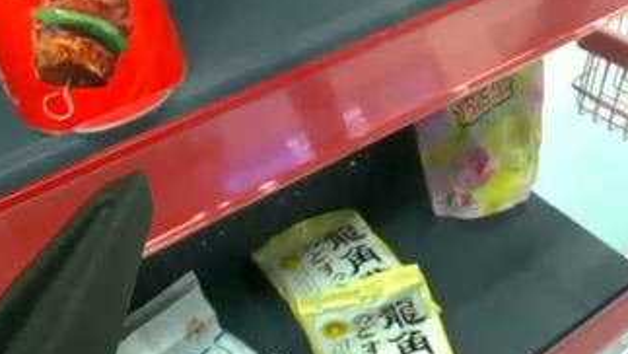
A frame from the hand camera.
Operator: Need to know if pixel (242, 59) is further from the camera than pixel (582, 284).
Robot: no
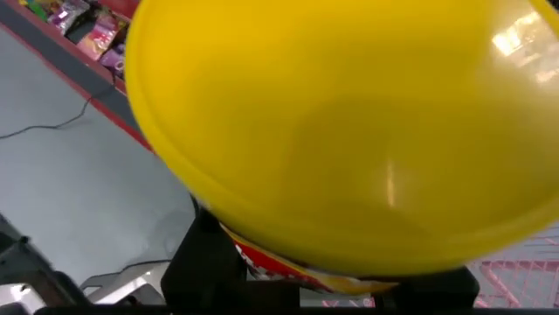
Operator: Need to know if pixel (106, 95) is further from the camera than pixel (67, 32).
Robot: yes
